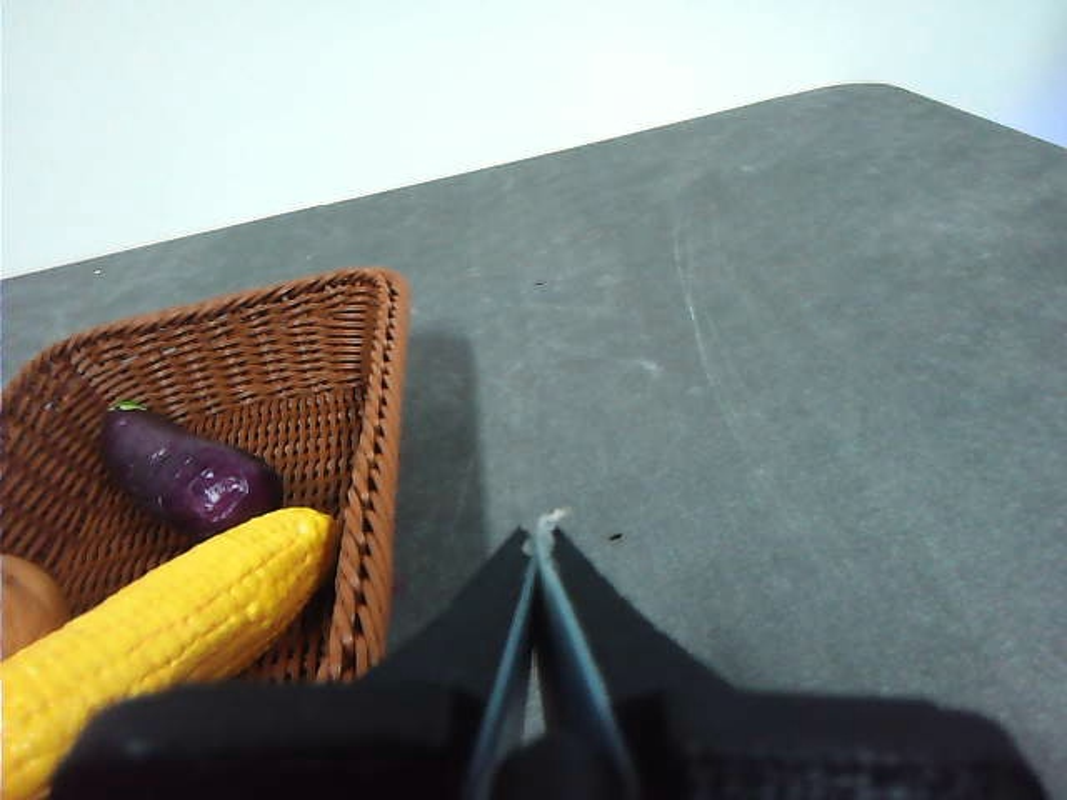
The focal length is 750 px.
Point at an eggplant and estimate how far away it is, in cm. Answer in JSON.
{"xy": [189, 472], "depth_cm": 28.0}
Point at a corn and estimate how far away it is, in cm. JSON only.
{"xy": [159, 625], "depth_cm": 21.7}
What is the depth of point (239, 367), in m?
0.40
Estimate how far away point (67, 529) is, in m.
0.33
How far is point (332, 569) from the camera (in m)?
0.28
